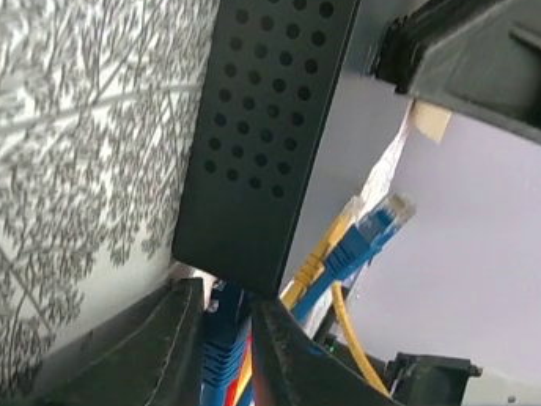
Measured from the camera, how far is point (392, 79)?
148 millimetres

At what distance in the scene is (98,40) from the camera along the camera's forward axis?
8.2 centimetres

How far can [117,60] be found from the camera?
3.46 inches

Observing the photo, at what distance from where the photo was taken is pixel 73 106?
3.22 inches

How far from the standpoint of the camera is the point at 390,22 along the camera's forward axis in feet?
0.464

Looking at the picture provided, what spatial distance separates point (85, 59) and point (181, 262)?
0.065 meters

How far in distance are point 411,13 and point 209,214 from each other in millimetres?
78

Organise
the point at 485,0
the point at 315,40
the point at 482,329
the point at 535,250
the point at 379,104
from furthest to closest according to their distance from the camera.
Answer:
1. the point at 482,329
2. the point at 535,250
3. the point at 379,104
4. the point at 485,0
5. the point at 315,40

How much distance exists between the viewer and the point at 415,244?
0.801 metres

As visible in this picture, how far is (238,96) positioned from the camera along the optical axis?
0.119 metres

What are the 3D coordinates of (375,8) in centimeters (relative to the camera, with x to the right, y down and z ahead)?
(2.0, -3.7, 12.1)

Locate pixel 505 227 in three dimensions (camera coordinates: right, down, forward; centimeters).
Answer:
(27.9, 2.9, 75.1)

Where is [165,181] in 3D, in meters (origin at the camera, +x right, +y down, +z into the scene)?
(-0.020, -0.004, 0.119)

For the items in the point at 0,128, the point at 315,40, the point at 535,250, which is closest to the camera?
the point at 0,128

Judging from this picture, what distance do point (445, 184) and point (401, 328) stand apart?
0.225 meters

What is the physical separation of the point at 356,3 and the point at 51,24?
0.184 ft

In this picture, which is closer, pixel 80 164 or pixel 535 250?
pixel 80 164

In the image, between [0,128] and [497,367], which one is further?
[497,367]

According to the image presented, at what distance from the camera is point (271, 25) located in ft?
0.371

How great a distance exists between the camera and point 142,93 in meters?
0.099

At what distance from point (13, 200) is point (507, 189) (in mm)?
723

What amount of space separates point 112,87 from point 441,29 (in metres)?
0.085
